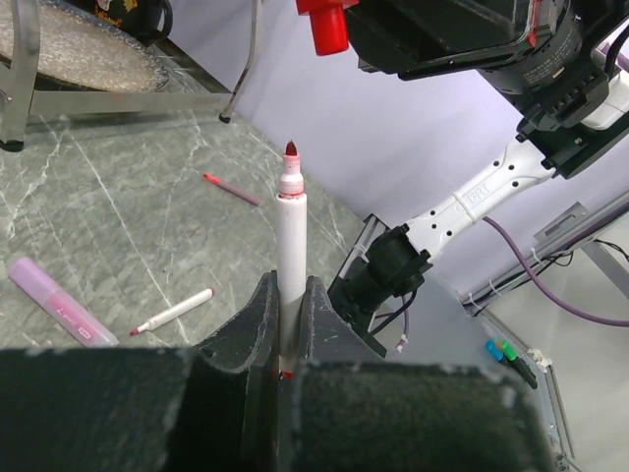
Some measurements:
Which is the more faraway one, the spot at pixel <579, 455> or the spot at pixel <627, 335>?
The spot at pixel <627, 335>
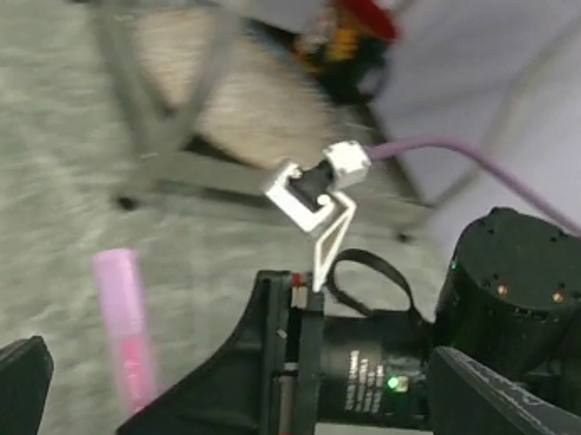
Which is the more faraway one, the spot at pixel <225, 61> or the spot at pixel <42, 348>?
The spot at pixel <225, 61>
